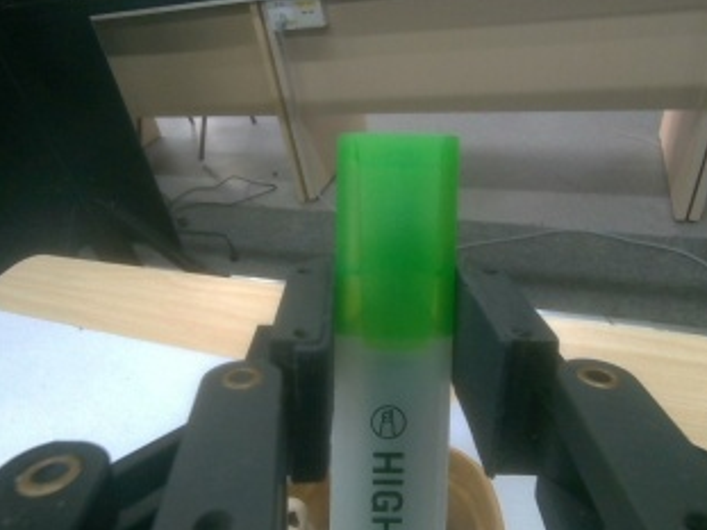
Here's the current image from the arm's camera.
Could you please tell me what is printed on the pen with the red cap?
The cap is green; the visible letters are "HIGH".
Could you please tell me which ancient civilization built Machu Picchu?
The Inca civilization
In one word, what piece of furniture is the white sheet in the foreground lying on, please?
Table
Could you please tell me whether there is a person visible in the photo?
No, there is no person visible in the photo.
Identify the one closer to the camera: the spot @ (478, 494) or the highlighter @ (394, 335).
the highlighter
